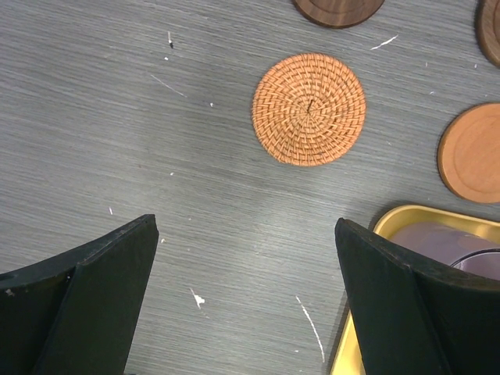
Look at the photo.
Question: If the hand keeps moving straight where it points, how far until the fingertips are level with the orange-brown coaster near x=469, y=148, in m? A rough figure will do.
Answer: 0.12 m.

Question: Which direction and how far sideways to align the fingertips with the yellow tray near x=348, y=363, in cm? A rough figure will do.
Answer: Right 10 cm.

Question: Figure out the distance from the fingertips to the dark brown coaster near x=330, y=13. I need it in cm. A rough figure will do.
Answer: 21 cm.

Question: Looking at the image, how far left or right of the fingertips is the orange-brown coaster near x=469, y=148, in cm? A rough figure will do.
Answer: Right 20 cm.

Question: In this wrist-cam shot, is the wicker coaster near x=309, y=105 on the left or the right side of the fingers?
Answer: Right.

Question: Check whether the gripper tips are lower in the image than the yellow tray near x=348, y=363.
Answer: No.

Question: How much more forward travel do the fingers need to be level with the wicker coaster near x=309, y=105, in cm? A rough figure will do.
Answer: 14 cm.

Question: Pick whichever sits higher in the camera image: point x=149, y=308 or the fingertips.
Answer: The fingertips.

